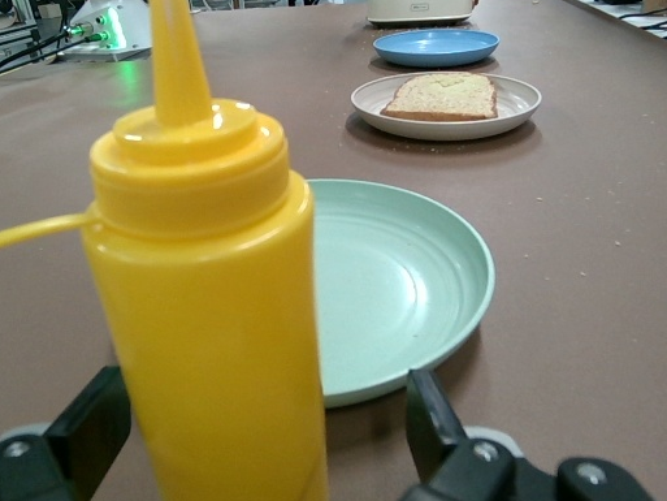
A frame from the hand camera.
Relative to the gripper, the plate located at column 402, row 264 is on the right.
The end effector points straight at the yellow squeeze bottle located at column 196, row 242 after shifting 0.8 centimetres left and 6.1 centimetres up.
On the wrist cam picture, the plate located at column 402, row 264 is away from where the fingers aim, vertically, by 0.4 centimetres up.
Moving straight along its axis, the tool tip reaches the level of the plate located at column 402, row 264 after 14.0 centimetres.
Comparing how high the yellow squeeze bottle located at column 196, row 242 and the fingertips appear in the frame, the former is higher.
